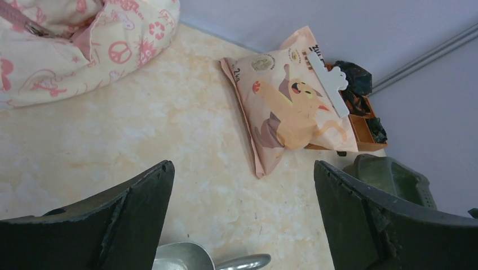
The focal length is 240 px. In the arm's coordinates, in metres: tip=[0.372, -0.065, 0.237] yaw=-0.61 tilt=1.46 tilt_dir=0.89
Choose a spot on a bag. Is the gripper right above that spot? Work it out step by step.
Bag: pixel (292, 119)
Going straight down, the gripper lands at: (147, 229)
Offset right in the picture ~ 0.185 m
Offset up in the picture ~ 0.189 m
Picture right, in the arm's axes = (cos(yaw), sin(yaw)) = (cos(-0.61), sin(-0.61)) = (0.820, -0.573)
Picture up, in the arm's axes = (-sin(yaw), cos(yaw)) = (0.573, 0.820)
Move = offset right * picture right + offset up * picture up = 0.185 * (0.820, -0.573) + 0.189 * (0.573, 0.820) = (0.260, 0.049) m
New position = tip + move = (0.372, -0.065) + (0.260, 0.049) = (0.632, -0.016) m
Distance to move = sqrt(0.260**2 + 0.049**2) = 0.265 m
Lined up (within 0.02 m)? 0.265 >= 0.02, so no
